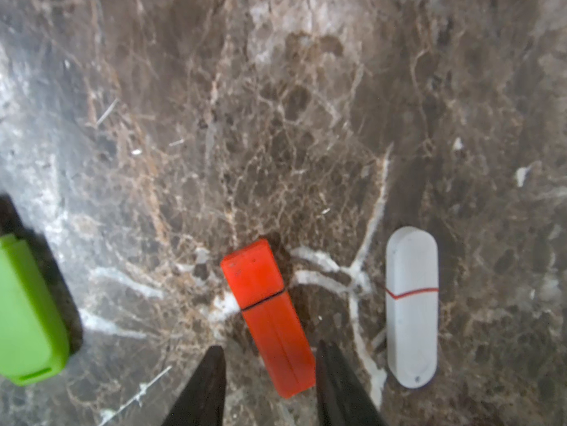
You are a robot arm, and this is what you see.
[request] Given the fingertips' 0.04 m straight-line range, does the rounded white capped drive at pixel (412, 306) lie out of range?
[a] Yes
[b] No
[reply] [a]
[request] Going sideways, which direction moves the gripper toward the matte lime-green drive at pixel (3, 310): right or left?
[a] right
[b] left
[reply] [b]
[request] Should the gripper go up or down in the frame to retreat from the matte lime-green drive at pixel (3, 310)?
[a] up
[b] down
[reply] [b]
